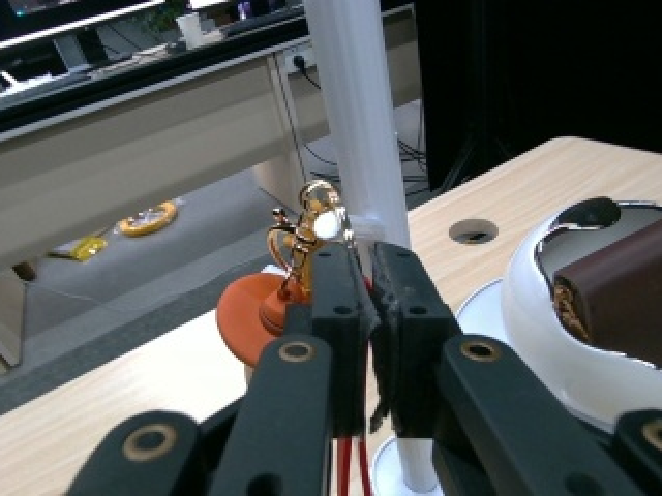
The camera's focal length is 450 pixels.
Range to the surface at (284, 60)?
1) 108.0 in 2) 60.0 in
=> 2
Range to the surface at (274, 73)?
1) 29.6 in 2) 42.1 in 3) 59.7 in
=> 3
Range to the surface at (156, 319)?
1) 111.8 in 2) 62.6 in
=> 2
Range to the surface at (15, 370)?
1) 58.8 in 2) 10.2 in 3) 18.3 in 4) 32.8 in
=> 1
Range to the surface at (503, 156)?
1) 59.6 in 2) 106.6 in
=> 1
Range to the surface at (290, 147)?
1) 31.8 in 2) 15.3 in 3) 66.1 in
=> 3
